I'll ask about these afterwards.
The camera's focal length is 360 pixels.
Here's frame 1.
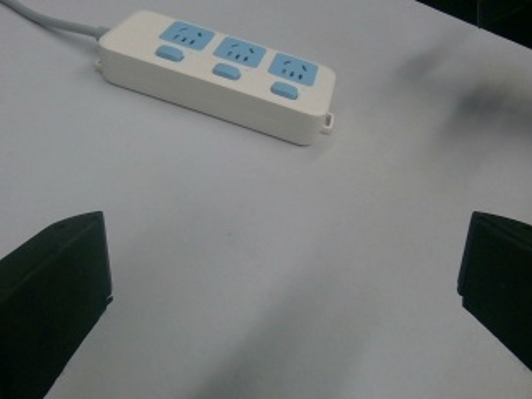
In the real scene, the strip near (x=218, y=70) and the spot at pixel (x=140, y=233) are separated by 124 mm, point to point.
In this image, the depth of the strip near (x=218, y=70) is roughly 244 mm.
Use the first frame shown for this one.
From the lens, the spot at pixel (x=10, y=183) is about 190 mm away.
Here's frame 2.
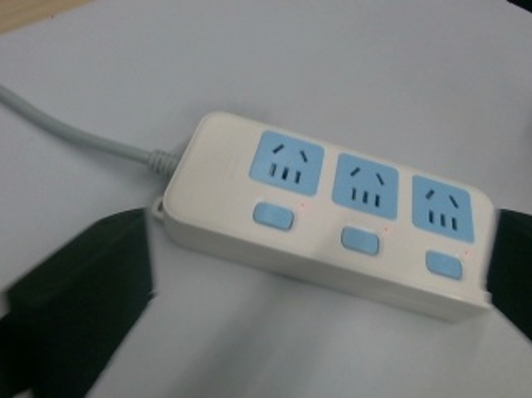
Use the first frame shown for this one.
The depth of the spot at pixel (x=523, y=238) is 76 mm.
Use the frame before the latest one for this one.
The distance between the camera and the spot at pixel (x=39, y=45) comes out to 273 mm.
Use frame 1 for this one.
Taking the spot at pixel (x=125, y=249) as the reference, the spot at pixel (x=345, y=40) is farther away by 209 mm.
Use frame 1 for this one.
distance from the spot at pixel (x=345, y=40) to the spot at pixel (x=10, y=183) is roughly 340 mm
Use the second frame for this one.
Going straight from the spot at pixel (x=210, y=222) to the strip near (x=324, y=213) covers 54 mm.
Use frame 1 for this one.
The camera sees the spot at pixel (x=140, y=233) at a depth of 188 mm.
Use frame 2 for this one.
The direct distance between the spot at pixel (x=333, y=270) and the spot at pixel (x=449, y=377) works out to 78 mm.
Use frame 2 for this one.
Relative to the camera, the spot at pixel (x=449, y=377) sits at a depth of 168 mm.
